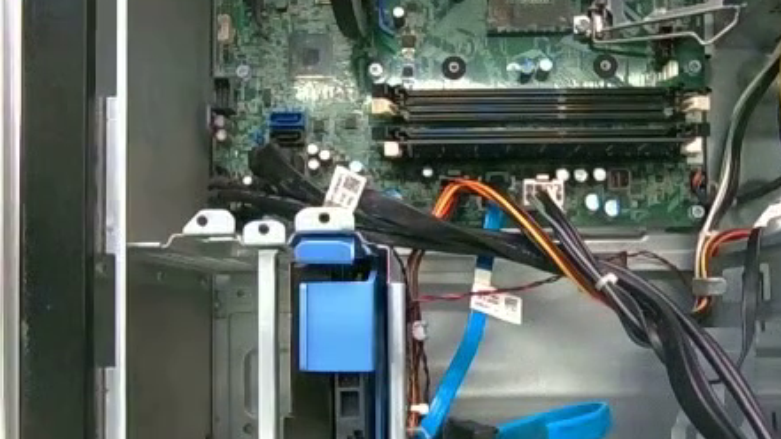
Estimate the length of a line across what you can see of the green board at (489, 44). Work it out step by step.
Actual size ≈ 23.9 cm
Edges: (215, 44), (698, 44)
Size in the image = 698 − 215 = 483 px
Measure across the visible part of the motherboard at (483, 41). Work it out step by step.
Actual size ≈ 24.2 cm
Edges: (214, 38), (705, 45)
Size in the image = √((705 − 214)² + (45 − 38)²) = 491 px
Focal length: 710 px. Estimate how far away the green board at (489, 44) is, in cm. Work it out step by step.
Distance = focal length × actual size / size in the image = 710 × 23.9 / 483 = 35.1 cm
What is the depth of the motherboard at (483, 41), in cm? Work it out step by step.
Distance = focal length × actual size / size in the image = 710 × 24.2 / 491 = 35.0 cm
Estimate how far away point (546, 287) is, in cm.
36.3
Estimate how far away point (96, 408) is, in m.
0.194
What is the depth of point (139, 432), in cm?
25.7
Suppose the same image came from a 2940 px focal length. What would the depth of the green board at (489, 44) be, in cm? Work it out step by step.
Distance = focal length × actual size / size in the image = 2940 × 23.9 / 483 = 145.5 cm
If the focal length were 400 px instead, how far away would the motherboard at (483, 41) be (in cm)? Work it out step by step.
Distance = focal length × actual size / size in the image = 400 × 24.2 / 491 = 19.7 cm
